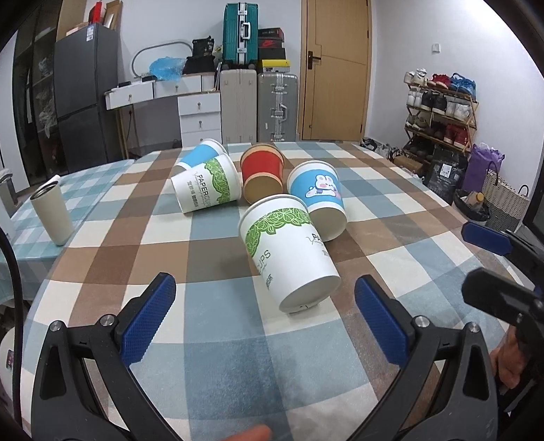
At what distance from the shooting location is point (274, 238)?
0.177 metres

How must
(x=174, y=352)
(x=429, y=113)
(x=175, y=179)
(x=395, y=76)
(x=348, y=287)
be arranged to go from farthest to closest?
(x=395, y=76), (x=429, y=113), (x=175, y=179), (x=348, y=287), (x=174, y=352)

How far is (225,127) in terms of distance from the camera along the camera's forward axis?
1711 mm

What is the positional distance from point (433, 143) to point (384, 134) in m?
1.009

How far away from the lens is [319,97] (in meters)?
2.349

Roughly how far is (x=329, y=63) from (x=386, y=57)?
0.897 metres

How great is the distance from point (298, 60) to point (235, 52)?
3.306ft

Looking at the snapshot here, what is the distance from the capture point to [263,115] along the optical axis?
1.713 metres

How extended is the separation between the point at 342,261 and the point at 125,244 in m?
0.290

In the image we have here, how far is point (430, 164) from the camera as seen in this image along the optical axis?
145.1cm

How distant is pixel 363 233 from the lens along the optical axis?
0.288m

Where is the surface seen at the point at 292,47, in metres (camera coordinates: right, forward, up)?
(0.256, 1.929, 2.044)

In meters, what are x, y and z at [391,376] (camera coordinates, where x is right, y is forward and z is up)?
(0.104, 0.127, -0.135)

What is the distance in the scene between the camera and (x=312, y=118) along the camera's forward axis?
2.467 meters

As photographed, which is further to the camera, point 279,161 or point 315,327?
point 279,161

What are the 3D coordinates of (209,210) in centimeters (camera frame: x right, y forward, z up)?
(-9.7, 32.3, 1.6)

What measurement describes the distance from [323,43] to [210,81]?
64.85 inches

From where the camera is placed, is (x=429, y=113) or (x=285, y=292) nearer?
(x=285, y=292)

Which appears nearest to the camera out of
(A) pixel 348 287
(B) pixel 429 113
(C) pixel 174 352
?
(C) pixel 174 352

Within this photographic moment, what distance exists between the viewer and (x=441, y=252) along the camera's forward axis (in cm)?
25.1

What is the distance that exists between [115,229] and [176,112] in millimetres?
2169

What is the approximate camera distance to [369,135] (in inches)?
109.90

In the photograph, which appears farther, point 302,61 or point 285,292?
point 302,61
